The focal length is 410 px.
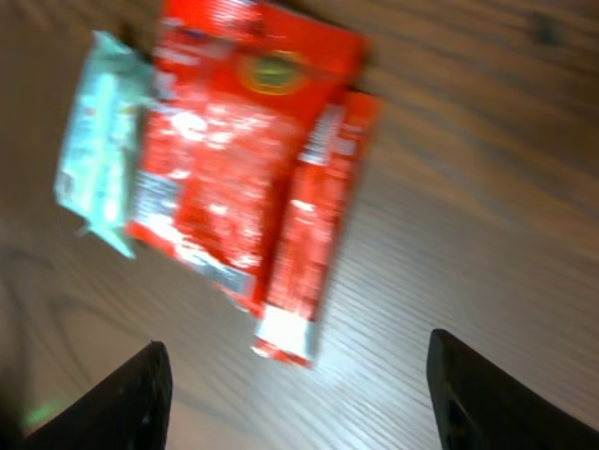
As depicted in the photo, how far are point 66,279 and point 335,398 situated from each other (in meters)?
0.240

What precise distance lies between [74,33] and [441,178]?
28.5 centimetres

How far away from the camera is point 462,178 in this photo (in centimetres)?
19.0

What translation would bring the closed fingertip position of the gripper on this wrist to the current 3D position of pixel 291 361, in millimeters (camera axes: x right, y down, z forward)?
(-2, 46, 143)

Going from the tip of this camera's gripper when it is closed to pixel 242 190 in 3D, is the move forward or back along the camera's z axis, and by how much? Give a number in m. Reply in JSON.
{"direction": "forward", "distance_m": 0.111}

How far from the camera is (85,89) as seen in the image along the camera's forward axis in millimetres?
259

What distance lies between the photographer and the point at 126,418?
71mm

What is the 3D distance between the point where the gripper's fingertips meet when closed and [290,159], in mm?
125

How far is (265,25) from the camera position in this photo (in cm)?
20.5

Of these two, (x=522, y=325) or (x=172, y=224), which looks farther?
(x=172, y=224)

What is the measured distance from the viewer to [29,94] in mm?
328

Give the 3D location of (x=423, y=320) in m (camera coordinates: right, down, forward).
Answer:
(0.062, 0.048, 0.204)

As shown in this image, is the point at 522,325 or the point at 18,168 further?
the point at 18,168

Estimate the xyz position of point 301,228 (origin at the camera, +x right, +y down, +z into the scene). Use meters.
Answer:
(0.001, 0.002, 0.217)

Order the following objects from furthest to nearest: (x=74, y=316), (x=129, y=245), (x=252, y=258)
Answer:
(x=74, y=316)
(x=129, y=245)
(x=252, y=258)

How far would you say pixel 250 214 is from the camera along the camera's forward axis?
0.207 metres

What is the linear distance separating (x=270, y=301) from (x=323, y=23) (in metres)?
0.153

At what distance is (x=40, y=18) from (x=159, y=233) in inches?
8.93

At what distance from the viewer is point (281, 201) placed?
21.1 cm

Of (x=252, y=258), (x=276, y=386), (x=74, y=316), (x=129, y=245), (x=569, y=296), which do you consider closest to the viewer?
(x=569, y=296)

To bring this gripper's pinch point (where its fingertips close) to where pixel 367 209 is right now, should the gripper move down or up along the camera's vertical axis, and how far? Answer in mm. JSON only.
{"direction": "up", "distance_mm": 42}

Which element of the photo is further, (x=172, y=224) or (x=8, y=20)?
(x=8, y=20)

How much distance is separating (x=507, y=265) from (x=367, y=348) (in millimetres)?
82

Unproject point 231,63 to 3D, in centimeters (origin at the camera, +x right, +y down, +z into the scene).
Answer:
(-3.4, -8.1, 20.1)

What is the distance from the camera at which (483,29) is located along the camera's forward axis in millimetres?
180

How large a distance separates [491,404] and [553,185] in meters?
0.139

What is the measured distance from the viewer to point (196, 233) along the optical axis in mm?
220
